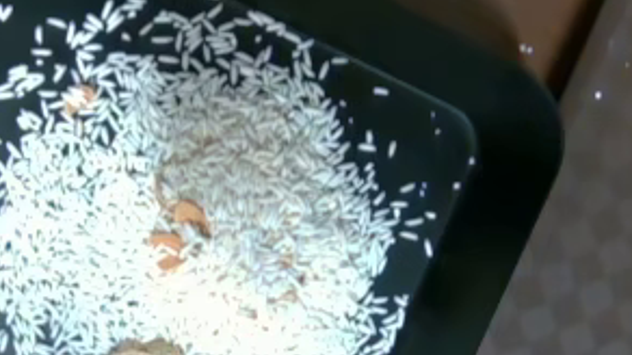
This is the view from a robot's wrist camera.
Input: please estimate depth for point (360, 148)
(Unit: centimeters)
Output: 25.3 cm.
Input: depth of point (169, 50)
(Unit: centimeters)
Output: 23.9 cm.
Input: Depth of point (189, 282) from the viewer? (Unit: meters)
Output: 0.237 m.
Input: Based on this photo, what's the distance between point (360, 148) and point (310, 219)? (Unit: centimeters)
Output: 3.1 cm.
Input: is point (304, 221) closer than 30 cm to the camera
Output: Yep.
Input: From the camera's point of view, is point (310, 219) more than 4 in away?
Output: Yep.
